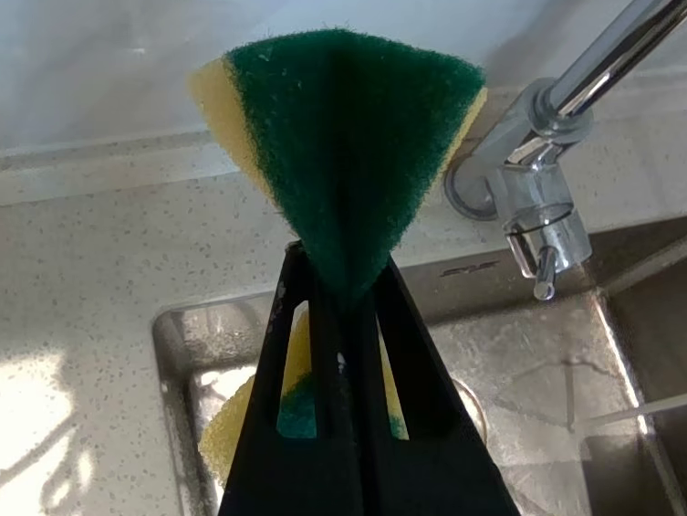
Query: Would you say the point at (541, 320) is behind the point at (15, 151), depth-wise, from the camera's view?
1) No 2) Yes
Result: 2)
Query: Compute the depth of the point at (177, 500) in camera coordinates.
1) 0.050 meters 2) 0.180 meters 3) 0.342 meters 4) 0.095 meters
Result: 3)
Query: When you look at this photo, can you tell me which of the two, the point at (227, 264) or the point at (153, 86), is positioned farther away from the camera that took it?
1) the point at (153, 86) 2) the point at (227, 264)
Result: 2)
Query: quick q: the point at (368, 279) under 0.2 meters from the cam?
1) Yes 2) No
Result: 1)
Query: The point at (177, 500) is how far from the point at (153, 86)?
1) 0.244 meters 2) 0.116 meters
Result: 1)
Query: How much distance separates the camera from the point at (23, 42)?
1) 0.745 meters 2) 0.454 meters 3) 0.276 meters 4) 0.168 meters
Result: 3)
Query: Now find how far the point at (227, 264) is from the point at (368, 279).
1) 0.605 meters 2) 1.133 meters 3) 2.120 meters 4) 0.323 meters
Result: 4)
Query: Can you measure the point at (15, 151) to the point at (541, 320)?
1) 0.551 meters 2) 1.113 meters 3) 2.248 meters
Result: 1)
